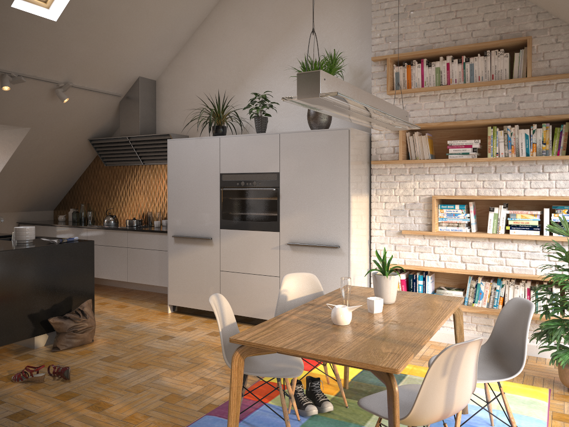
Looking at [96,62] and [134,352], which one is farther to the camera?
[96,62]

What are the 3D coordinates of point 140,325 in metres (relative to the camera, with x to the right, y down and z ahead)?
(-1.51, 1.39, 5.17)

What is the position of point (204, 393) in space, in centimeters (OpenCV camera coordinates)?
(-56, 141, 345)

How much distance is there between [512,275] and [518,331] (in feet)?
5.55

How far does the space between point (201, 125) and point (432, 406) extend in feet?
15.3

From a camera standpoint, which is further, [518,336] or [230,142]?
[230,142]

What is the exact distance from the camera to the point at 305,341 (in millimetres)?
2211

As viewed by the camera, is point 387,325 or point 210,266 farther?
point 210,266

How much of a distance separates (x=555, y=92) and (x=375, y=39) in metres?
1.72

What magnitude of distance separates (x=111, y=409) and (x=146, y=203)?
3967 mm

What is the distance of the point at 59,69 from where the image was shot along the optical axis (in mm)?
5651

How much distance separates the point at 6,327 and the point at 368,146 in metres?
3.66

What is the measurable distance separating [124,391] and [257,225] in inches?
81.9

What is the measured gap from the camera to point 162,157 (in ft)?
21.6

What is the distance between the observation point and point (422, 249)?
15.5 feet

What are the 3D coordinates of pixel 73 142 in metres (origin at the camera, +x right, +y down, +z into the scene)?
(-2.92, -0.70, 6.83)

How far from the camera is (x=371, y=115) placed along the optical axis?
260 cm

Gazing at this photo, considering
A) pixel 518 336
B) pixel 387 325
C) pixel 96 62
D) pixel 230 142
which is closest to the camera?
pixel 387 325

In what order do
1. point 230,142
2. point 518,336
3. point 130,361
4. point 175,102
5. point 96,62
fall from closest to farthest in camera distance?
point 518,336
point 130,361
point 230,142
point 96,62
point 175,102

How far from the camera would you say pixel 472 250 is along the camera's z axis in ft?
14.8

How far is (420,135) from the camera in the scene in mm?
4876

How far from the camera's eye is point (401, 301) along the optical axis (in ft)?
9.86

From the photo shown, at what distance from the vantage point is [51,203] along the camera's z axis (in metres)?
7.71
